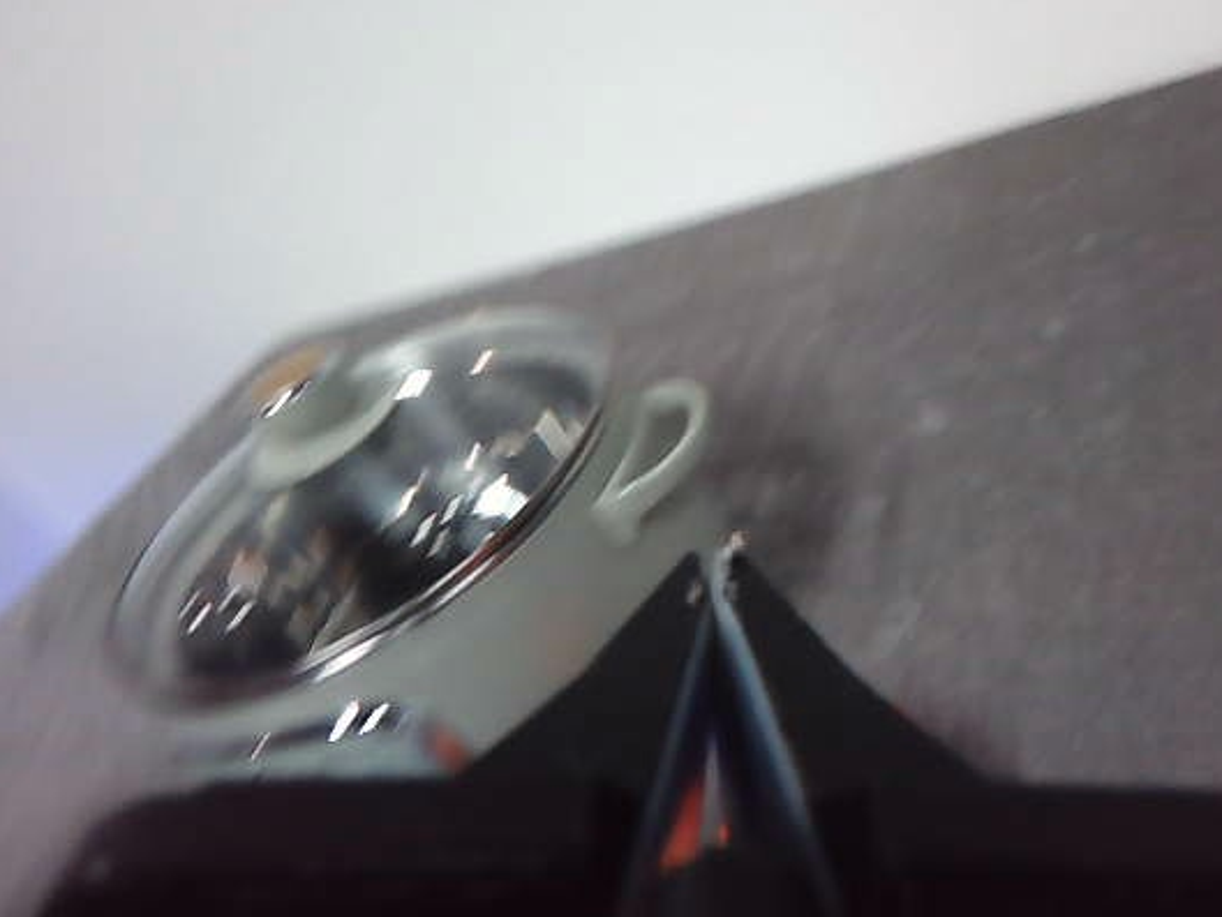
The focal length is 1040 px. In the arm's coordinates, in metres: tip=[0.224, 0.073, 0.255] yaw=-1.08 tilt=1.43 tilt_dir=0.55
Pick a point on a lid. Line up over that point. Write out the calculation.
Lid: pixel (287, 576)
Where the gripper would land: below the image
Error right in the image ~ -0.292 m
Error up in the image ~ 0.299 m
Image right, in the arm's axes = (cos(yaw), sin(yaw)) = (cos(-1.08), sin(-1.08)) = (0.471, -0.882)
Image up, in the arm's axes = (-sin(yaw), cos(yaw)) = (0.882, 0.471)
Move = error right * image right + error up * image up = -0.292 * (0.471, -0.882) + 0.299 * (0.882, 0.471) = (0.126, 0.398) m
Target = tip + move = (0.224, 0.073) + (0.126, 0.398) = (0.350, 0.471) m
Distance to move = sqrt(0.126**2 + 0.398**2) = 0.417 m
Lined up before moving (within 0.02 m)? 0.417 >= 0.02, so no
